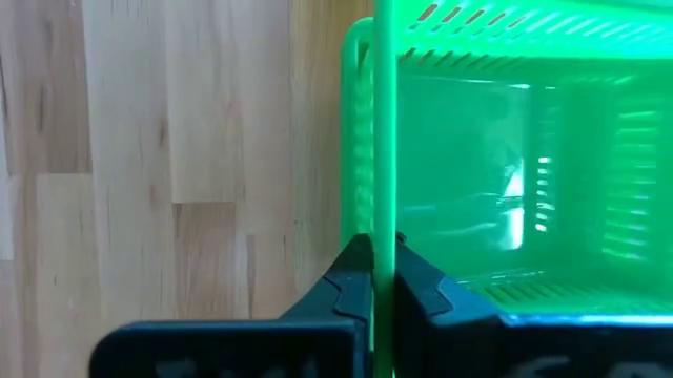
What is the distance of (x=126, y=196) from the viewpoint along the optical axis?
204mm

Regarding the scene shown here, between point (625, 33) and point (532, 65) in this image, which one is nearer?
point (625, 33)

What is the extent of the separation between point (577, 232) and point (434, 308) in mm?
227

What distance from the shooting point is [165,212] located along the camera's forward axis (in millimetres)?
209

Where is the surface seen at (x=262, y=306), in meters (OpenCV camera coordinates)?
(-0.053, 0.076, 0.223)

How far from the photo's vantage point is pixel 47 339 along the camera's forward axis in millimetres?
203

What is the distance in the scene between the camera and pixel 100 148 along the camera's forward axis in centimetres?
20.0

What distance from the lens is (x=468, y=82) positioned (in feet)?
0.70

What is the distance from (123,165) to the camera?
202mm

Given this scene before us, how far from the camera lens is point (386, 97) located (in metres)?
0.08

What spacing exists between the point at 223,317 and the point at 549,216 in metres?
0.23

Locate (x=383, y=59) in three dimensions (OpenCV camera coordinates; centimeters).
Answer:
(0.9, -2.9, 7.6)

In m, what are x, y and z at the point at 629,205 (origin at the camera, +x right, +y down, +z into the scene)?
(0.184, 0.010, 0.218)

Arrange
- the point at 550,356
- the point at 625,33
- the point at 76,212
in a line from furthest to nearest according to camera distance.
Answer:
the point at 76,212 → the point at 625,33 → the point at 550,356

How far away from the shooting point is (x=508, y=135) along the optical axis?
0.22 meters

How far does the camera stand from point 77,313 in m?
0.20

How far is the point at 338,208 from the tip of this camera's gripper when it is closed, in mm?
118

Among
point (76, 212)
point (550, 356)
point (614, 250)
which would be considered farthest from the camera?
point (614, 250)

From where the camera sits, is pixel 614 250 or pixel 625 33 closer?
pixel 625 33

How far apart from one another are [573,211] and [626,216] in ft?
0.09

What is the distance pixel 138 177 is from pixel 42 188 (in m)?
0.05

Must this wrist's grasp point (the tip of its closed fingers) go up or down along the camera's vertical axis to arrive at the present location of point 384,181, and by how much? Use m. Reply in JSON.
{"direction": "up", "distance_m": 0.021}

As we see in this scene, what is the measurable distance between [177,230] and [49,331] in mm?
94

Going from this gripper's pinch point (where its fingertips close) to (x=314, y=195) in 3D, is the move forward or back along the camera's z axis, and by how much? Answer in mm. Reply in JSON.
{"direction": "forward", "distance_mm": 114}

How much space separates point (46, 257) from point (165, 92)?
120mm

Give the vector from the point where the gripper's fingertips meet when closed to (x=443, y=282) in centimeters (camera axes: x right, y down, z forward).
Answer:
(1.1, 0.1, -3.7)

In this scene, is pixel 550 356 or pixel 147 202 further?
pixel 147 202
